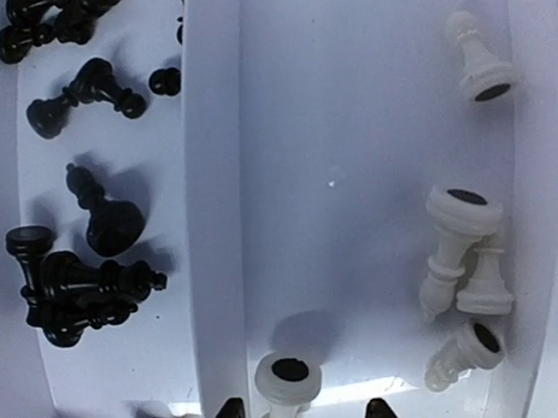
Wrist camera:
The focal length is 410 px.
Input: How far is pixel (x=11, y=181) from me, looking through this camera?
Output: 0.146 m
Input: Could you estimate how far pixel (x=428, y=295) is from the camera?
Output: 0.108 m
Input: Between pixel (x=162, y=115) and pixel (x=21, y=140), which is further from where the shot was taken?
Output: Pixel (x=21, y=140)
Input: If I'm looking through this camera, how far away is pixel (x=327, y=257)?
Output: 0.116 m
